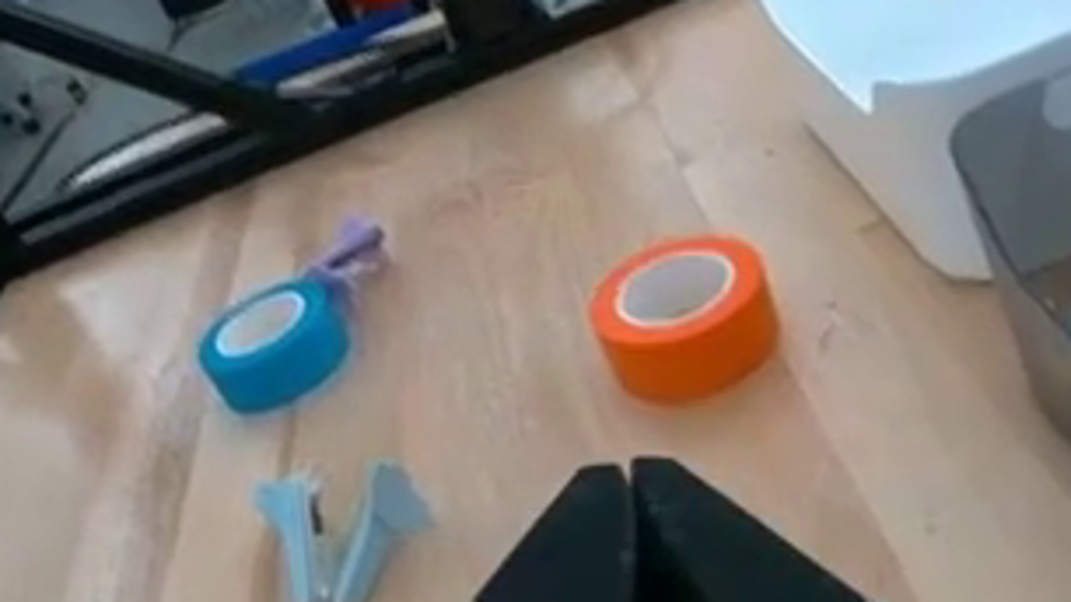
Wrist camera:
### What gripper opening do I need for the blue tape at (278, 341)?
6.1 cm

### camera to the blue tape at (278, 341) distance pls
About 47.7 cm.

